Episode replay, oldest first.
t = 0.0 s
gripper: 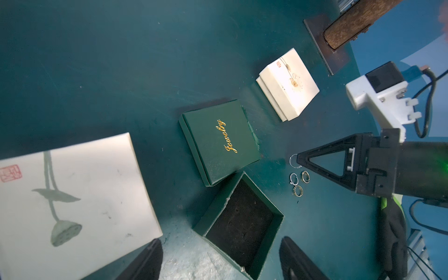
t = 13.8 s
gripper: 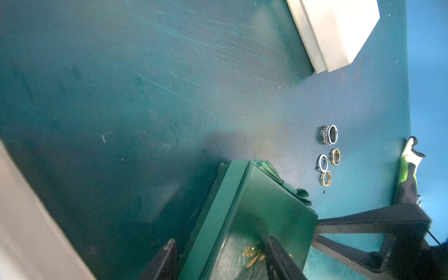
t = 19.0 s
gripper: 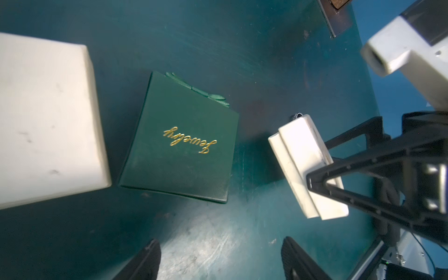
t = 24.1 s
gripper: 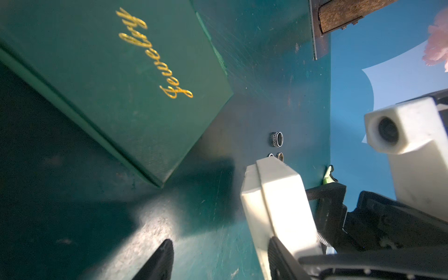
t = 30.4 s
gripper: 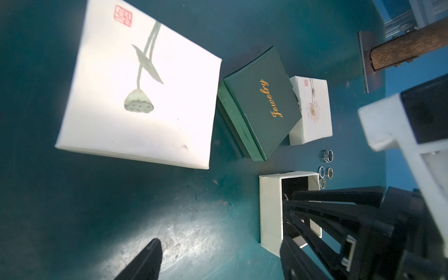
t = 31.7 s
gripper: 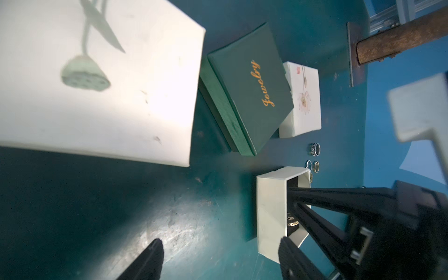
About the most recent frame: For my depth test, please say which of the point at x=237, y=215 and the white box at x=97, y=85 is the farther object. The point at x=237, y=215
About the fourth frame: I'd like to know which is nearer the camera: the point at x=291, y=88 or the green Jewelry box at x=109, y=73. The green Jewelry box at x=109, y=73
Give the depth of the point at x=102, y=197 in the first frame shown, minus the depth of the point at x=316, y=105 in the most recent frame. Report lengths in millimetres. -120 mm
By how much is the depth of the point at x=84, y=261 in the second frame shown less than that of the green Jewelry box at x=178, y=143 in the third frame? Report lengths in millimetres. 43 mm
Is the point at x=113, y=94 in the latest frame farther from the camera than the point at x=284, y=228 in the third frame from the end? No
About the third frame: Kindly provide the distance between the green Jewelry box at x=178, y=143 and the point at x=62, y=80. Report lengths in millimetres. Approximately 75 mm
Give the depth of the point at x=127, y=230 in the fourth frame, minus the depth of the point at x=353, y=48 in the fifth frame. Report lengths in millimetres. -263 mm
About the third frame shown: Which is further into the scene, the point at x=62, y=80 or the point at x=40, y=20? The point at x=40, y=20
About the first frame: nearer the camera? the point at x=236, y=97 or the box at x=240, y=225 The box at x=240, y=225
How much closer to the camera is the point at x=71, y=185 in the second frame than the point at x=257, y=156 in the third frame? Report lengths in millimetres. 127 mm
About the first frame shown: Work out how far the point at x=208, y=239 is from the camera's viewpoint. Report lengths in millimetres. Approximately 160 mm
